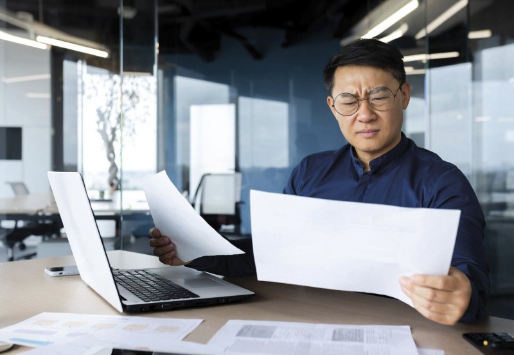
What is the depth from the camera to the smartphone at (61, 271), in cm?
163.5
